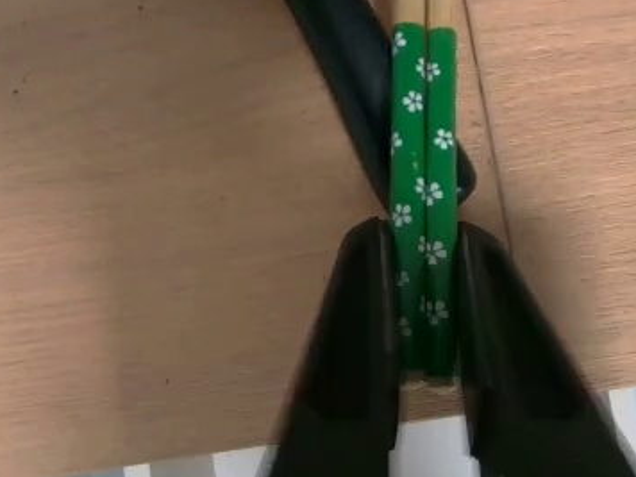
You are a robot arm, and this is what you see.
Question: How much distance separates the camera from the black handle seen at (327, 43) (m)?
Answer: About 0.151 m

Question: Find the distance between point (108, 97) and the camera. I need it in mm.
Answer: About 165 mm

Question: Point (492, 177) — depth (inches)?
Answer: About 6.1 in

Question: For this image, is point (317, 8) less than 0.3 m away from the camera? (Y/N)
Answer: Y

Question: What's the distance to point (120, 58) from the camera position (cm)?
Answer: About 16.5 cm

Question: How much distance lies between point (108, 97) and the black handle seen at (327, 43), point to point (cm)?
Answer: About 6.2 cm

